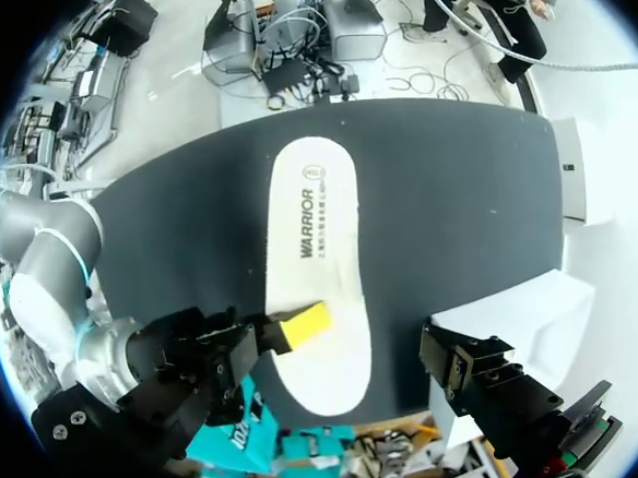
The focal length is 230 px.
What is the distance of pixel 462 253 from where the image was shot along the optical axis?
0.344 m

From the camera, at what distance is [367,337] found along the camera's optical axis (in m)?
0.173

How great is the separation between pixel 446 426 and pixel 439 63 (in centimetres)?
160.9

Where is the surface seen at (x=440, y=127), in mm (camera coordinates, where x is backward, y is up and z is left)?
(-309, 187, -195)

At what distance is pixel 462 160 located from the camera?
31.6 centimetres

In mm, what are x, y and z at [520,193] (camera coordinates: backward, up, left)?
(-317, 95, -390)

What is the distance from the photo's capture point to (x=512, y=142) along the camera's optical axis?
0.300 m

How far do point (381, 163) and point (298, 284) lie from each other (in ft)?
0.791

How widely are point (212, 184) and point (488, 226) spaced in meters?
0.481

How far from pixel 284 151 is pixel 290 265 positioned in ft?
0.284

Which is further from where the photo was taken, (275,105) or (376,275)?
(275,105)

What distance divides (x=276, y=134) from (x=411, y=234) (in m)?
0.259

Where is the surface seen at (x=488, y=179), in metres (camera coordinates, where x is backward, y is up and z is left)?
(-0.318, 0.110, -0.297)

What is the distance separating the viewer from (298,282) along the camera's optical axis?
0.169 metres

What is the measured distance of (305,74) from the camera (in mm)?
840

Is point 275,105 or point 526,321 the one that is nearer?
point 526,321

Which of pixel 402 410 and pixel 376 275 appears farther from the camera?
pixel 402 410

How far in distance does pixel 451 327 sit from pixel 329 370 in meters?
0.255

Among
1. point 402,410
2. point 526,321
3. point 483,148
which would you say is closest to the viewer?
point 526,321

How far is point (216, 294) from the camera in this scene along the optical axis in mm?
375

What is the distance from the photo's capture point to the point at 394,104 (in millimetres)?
307

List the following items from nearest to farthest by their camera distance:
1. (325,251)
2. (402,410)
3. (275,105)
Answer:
(325,251)
(402,410)
(275,105)

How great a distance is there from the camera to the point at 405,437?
1.225 metres
